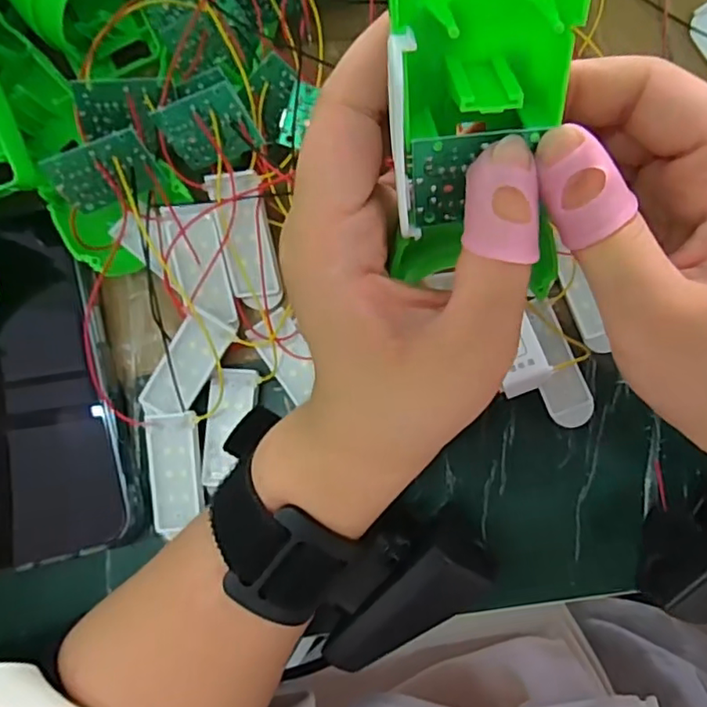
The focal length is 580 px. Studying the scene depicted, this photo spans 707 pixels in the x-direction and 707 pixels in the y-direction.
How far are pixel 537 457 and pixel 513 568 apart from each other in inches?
1.92

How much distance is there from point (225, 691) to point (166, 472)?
3.67 inches

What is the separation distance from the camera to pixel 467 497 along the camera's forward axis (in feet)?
0.826

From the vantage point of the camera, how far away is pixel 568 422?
0.243 meters

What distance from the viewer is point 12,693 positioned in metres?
0.211

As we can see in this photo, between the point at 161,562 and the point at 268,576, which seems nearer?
the point at 268,576

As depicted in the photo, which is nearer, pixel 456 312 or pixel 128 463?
pixel 456 312

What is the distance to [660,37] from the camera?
24.5cm

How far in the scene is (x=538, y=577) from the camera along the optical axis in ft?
0.791

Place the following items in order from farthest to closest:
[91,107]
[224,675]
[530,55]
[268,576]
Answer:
[91,107], [224,675], [268,576], [530,55]

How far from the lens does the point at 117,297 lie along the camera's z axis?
287 millimetres

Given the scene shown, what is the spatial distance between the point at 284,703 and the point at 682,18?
1.152ft

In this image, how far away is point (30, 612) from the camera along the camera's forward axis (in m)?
0.300

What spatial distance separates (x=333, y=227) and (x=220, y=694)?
0.568 feet

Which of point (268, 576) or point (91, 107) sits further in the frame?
point (91, 107)

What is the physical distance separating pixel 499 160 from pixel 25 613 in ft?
0.966

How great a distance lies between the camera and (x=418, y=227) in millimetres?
155

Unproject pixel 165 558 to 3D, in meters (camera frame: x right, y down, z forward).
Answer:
(-0.063, 0.073, 0.224)

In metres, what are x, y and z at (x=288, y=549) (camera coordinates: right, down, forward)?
(-0.017, 0.060, 0.185)

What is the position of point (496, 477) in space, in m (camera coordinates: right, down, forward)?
(0.066, 0.055, 0.251)

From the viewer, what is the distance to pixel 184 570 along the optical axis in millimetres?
224

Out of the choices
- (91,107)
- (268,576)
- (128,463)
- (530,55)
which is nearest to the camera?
(530,55)

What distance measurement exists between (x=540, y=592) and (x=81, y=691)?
0.556 ft
